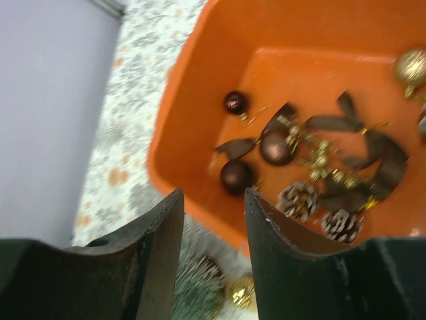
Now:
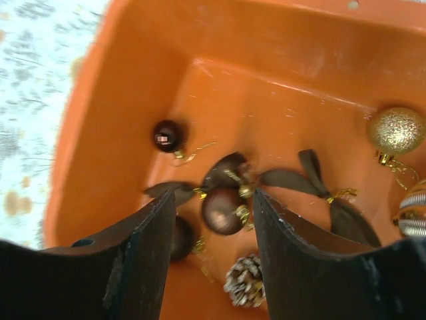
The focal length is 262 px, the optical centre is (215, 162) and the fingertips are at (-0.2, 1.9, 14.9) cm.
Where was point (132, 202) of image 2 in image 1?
[204, 158]
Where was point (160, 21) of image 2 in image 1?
[233, 19]
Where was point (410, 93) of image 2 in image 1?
[420, 32]
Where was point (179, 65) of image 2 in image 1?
[245, 53]
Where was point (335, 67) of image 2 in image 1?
[360, 26]
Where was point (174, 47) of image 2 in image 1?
[242, 39]
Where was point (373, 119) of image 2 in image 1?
[396, 62]
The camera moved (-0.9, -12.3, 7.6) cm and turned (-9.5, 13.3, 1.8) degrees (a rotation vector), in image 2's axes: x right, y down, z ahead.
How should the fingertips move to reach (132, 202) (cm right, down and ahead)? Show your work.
Match in image 1: (204, 158)
Lens distortion: small
Corrected for the turn = (204, 158) rotated by (9.5, -13.3, -1.8) degrees = (140, 114)
Shift in y = 114 − 202 = -88 px
Pixels from centre = 114 − 162 = -48 px
Depth = (focal length × move down − pixels from centre × move ahead) ÷ shift = (262 × (-12.3) − (-48) × 7.6) ÷ (-88) = (-3222.6 − (-364.8)) ÷ (-88) = -2857.8 ÷ (-88) = 32.5 cm
Right of the camera = (x − centre x) × depth ÷ focal length = (132 − 215) × 32.5 ÷ 262 = -10.3 cm
Down from the camera = (y − centre y) × depth ÷ focal length = (202 − 162) × 32.5 ÷ 262 = 5.0 cm
From the fingertips = (right, down, depth) − fingertips = (-10.3, 5.0, 32.5) − (-0.2, 1.9, 14.9) = (-10.1, 3.1, 17.6) cm
Between the fingers? no
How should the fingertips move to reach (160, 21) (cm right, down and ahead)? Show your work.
Match in image 1: (233, 19)
Lens distortion: small
Corrected for the turn = (233, 19) rotated by (9.5, -13.3, -1.8) degrees = (164, -46)
Shift in y = -46 − 21 = -67 px
Pixels from centre = -46 − 162 = -208 px
Depth = (focal length × move down − pixels from centre × move ahead) ÷ shift = (262 × (-12.3) − (-208) × 7.6) ÷ (-67) = (-3222.6 − (-1580.8)) ÷ (-67) = -1641.8 ÷ (-67) = 24.5 cm
Right of the camera ≈ -5.3 cm
Down from the camera ≈ -13.4 cm
From the fingertips = (right, down, depth) − fingertips = (-5.3, -13.4, 24.5) − (-0.2, 1.9, 14.9) = (-5.1, -15.3, 9.6) cm
Between the fingers? no
